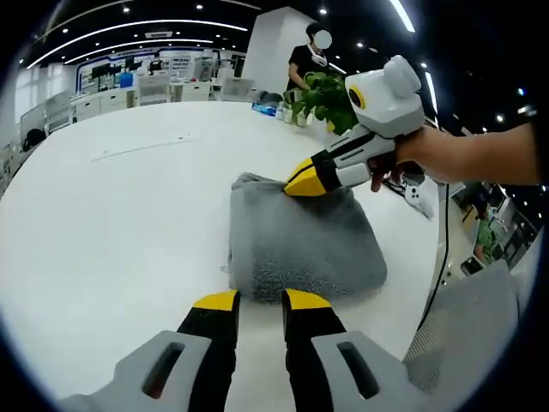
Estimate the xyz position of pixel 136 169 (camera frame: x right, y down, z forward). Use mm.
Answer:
(-241, -73, 264)

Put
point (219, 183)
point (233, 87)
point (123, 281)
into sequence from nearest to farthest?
1. point (123, 281)
2. point (219, 183)
3. point (233, 87)

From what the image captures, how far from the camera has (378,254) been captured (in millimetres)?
187

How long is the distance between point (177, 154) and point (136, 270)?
265 mm

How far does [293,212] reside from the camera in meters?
0.186

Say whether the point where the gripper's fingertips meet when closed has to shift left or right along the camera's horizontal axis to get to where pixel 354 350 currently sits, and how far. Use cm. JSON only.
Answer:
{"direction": "right", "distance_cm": 3.5}

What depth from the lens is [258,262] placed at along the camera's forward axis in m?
0.140

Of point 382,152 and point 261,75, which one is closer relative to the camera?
point 382,152

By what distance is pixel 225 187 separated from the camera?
282mm

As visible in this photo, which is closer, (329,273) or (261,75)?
(329,273)

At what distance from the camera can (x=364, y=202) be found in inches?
14.44

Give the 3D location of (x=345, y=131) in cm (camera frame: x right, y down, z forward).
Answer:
(26.9, -27.3, 56.0)

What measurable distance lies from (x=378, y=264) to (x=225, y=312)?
18.2 cm

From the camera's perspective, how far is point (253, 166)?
0.356 metres

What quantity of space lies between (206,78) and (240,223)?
11.187 feet

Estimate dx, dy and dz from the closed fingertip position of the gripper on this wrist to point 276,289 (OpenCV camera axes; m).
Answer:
(0.009, 0.012, 0.008)

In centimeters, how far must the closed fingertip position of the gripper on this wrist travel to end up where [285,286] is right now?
2.2

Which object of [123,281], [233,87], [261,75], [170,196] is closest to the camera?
[123,281]

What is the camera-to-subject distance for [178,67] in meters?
3.642

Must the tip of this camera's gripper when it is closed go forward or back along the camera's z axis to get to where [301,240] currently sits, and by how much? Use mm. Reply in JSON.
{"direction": "forward", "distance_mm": 39}

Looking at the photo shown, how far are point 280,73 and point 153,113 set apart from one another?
2587 mm

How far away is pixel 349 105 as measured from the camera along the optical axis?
0.515 metres

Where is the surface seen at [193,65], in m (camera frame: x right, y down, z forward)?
(-1.394, -2.658, 2.370)

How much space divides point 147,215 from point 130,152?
0.223m

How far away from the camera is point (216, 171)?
0.314m

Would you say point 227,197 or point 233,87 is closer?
point 227,197

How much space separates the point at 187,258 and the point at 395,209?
0.472m
